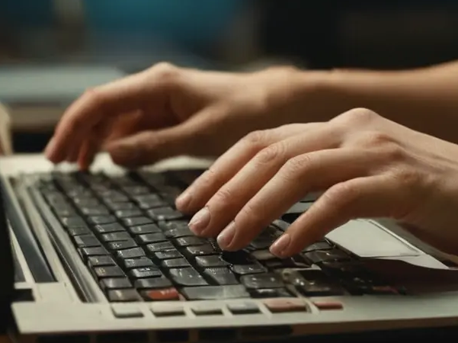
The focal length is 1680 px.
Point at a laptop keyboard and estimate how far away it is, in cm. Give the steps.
Position in the image: (182, 257)
Endpoints: (41, 195), (395, 292)
Size in pixels = √((395 - 41)² + (292 - 195)²) = 367 px
Physical size ≈ 18.4 cm
Depth = focal length × physical size / size in pixels = 1680 × 18.4 / 367 = 84.2 cm
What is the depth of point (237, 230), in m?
0.82
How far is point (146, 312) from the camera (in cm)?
74.7
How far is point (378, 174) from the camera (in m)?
0.83
